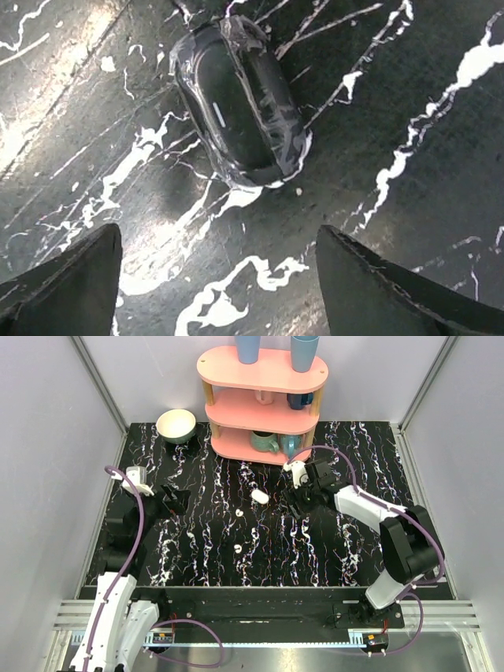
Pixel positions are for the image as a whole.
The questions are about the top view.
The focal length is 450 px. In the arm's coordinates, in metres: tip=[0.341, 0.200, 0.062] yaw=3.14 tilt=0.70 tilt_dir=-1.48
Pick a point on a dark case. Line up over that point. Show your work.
Dark case: pixel (241, 115)
Where the gripper would land: (225, 198)
Gap right in the picture ≈ 0.008 m
Gap up in the picture ≈ 0.038 m
Picture right, in the arm's axes = (cos(yaw), sin(yaw)) = (cos(3.14), sin(3.14)) = (-1.000, 0.002)
Picture up, in the arm's axes = (-sin(yaw), cos(yaw)) = (-0.002, -1.000)
Move = gap right × picture right + gap up × picture up = 0.008 × (-1.000, 0.002) + 0.038 × (-0.002, -1.000) = (-0.008, -0.038) m
New position = tip + move = (0.341, 0.200) + (-0.008, -0.038) = (0.333, 0.162) m
Distance to move = √((-0.008)² + (-0.038)²) = 0.039 m
Lined up to begin with (within 0.02 m)? 0.039 ≥ 0.02, so no
